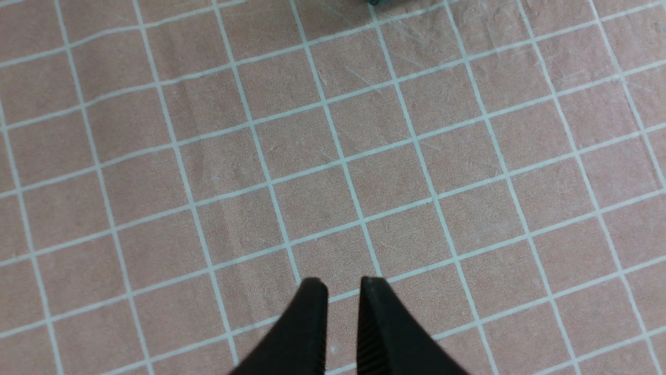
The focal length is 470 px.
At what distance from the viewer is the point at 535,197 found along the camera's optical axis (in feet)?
0.990

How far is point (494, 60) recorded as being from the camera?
1.026ft

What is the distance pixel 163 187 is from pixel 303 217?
87 millimetres

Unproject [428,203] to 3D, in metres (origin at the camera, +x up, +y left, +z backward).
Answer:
(-0.006, -0.059, -0.297)

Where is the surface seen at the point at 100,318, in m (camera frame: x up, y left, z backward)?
(-0.073, 0.137, -0.275)

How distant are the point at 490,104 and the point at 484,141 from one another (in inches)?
1.00

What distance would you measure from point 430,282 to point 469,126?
10.4cm

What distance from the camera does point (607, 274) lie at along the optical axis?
299 mm

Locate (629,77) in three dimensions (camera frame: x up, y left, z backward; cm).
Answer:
(7.8, -19.8, -31.7)

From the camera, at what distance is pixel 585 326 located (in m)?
0.293

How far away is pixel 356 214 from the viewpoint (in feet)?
0.960

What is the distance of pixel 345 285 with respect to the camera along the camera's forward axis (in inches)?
11.27

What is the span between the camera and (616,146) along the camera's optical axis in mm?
310

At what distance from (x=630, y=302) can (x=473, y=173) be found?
127 millimetres

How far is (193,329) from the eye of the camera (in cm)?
27.7

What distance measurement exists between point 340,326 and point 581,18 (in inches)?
10.28

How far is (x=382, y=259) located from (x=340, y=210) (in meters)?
0.040

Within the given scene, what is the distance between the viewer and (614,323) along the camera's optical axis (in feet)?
0.965
